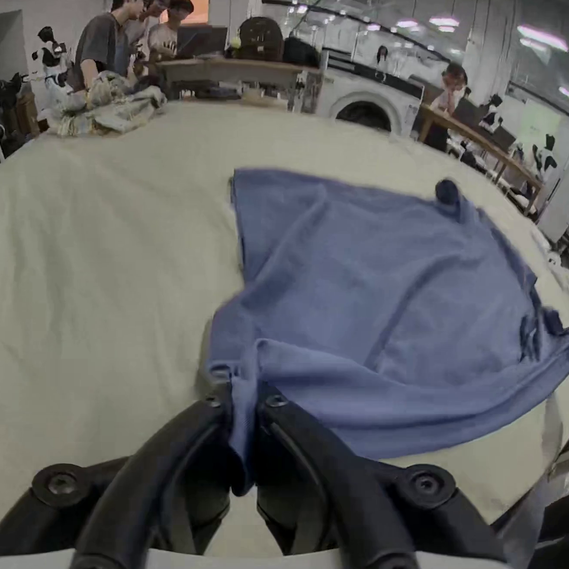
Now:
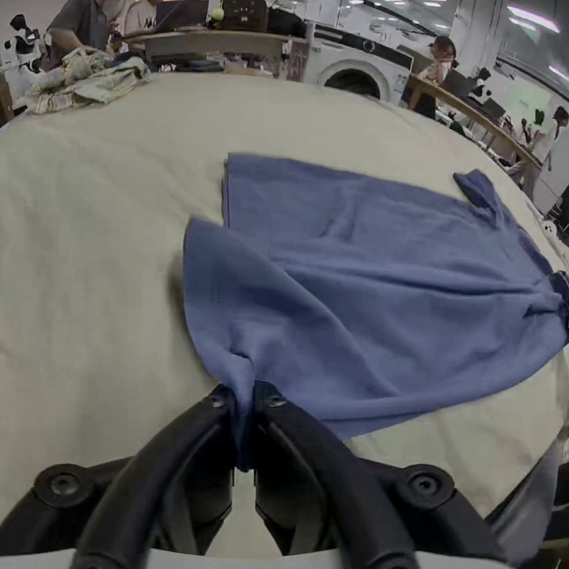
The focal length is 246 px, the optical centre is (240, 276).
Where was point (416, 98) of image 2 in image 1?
[426, 129]
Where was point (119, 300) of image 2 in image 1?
[123, 330]
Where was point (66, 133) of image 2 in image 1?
[85, 161]
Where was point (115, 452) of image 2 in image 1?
[108, 453]
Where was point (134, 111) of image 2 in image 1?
[149, 144]
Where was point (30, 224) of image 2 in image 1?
[48, 250]
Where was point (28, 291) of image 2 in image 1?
[45, 312]
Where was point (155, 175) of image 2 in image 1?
[162, 216]
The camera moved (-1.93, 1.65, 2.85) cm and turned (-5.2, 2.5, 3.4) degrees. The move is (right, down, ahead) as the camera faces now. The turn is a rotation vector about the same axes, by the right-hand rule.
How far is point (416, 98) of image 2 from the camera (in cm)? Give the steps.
Same point in image 1: (426, 129)
Lens distortion: too large to triangulate
Depth by eye ≈ 94.3 cm
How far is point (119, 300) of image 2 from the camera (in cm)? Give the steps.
Same point in image 1: (123, 330)
Lens distortion: too large to triangulate
Depth by eye ≈ 15.9 cm
